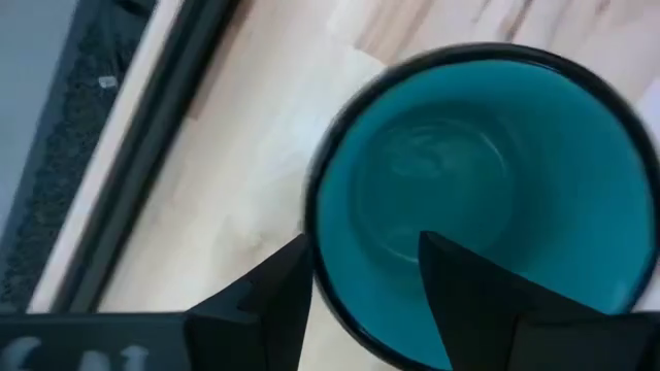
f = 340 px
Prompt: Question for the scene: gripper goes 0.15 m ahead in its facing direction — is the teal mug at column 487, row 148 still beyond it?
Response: no

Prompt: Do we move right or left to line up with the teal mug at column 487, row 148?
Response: Easy: right.

